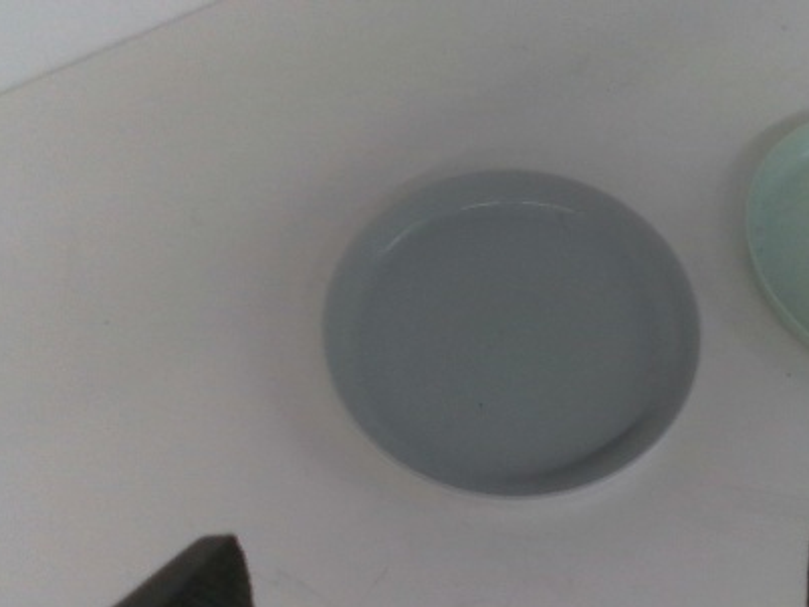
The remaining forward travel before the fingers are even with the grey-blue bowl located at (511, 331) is 364 mm.
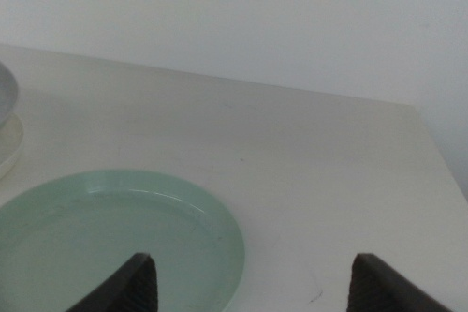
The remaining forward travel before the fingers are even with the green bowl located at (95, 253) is 173 mm.
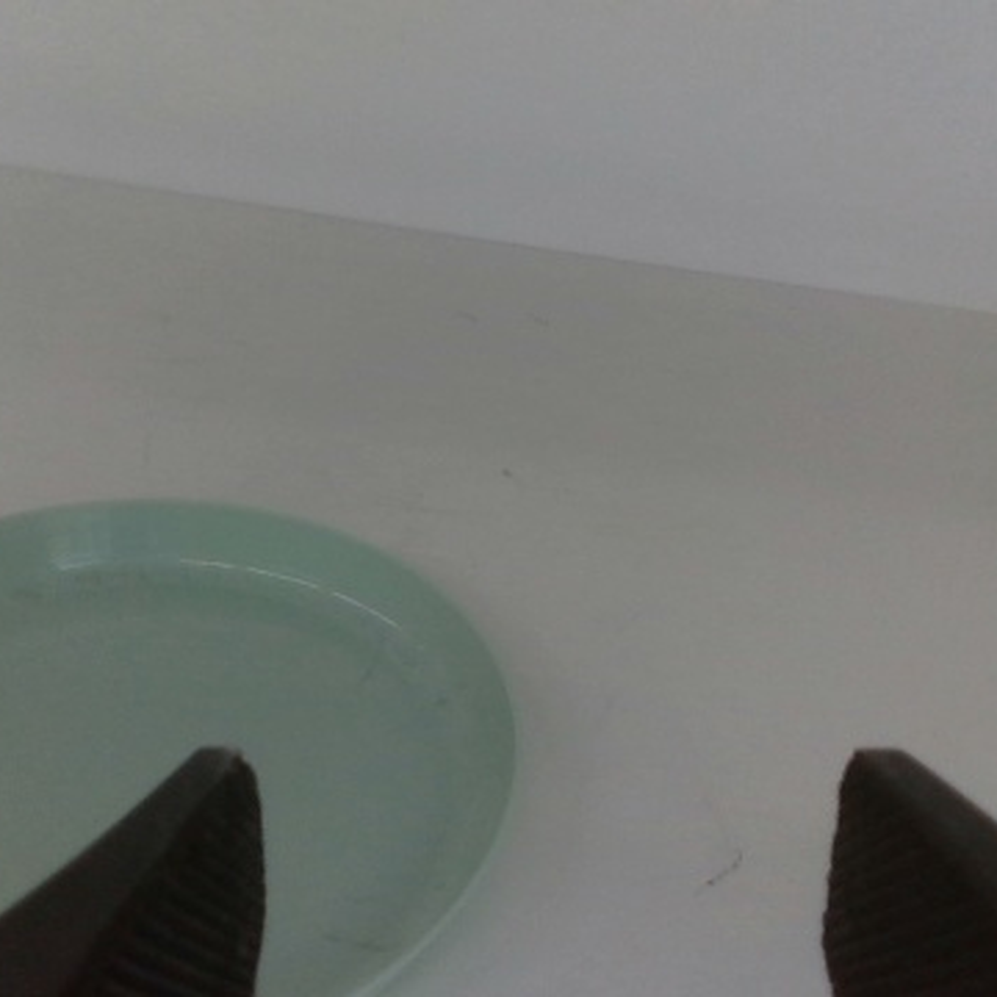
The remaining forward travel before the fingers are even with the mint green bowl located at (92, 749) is 173 mm.
